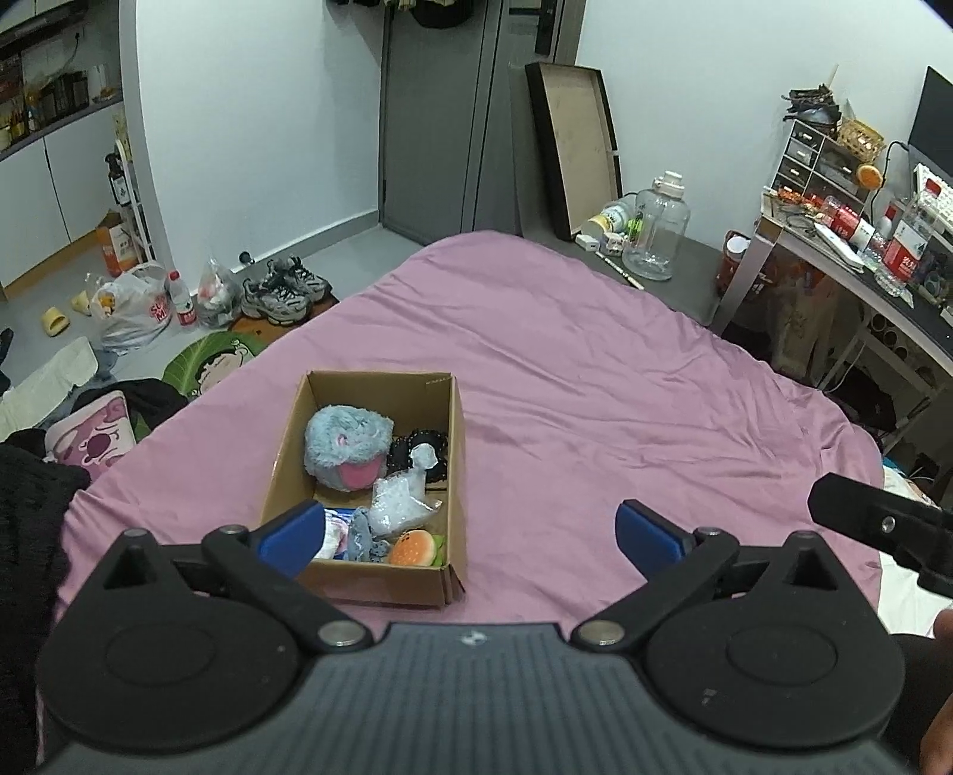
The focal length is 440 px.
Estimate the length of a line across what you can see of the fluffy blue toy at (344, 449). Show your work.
Physical size ≈ 8.1 cm
Edge pixels: (335, 489), (355, 407)
Size in the image = sqrt((355 - 335)^2 + (489 - 407)^2) = 84 px
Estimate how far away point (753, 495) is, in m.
0.448
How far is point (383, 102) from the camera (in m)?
1.388
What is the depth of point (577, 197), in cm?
91.5
